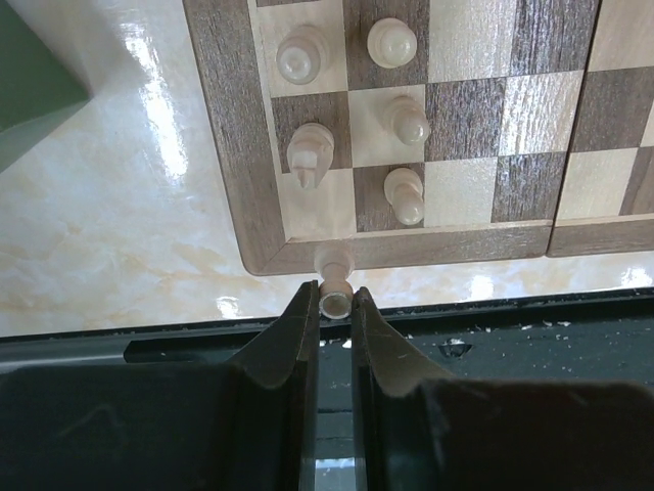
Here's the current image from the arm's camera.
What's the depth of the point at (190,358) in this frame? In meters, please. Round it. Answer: About 0.25 m.
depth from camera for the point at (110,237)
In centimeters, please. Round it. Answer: About 21 cm.
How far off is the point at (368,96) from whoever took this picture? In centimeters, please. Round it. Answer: About 15 cm.
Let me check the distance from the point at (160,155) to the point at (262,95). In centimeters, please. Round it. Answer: About 7 cm.
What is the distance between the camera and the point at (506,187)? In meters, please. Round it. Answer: About 0.17 m.
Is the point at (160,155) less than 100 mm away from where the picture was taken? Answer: No.
